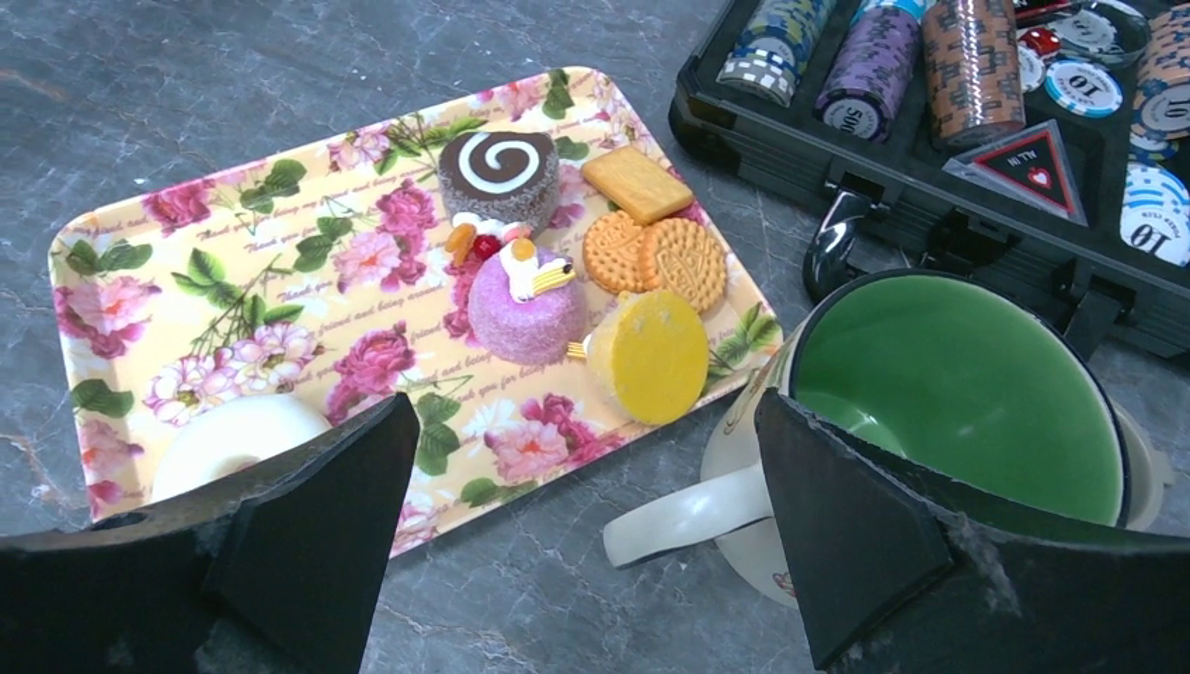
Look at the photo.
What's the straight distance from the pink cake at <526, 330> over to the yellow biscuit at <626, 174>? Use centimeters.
10.9 centimeters.
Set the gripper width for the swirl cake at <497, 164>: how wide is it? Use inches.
2.2 inches.
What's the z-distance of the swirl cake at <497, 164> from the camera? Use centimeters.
29.1 centimeters.
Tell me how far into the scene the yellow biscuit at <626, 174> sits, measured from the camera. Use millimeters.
319 millimeters.
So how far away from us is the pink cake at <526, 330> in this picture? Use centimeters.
26.5 centimeters.
